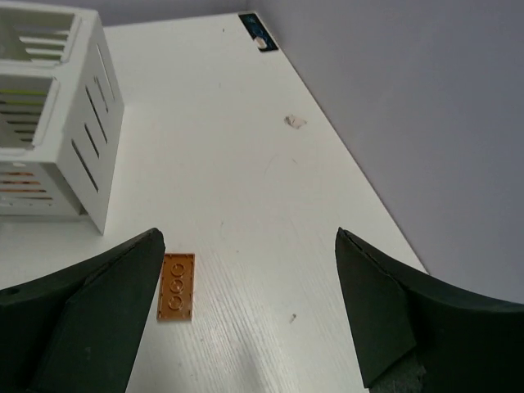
**Do we move right or left to line up with the small white scrap seen at (291, 120)?**
right

**Is the white container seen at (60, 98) on the gripper's right or left side?**
left

**What forward distance along the gripper's axis separates the fingertips from the white container? Round it. Say it as you would aloud.**
fourteen centimetres

**How far forward along the tool axis does the small white scrap seen at (291, 120) sit relative to the gripper's fingertips? Round it. Say it as you would aloud.**
thirty centimetres

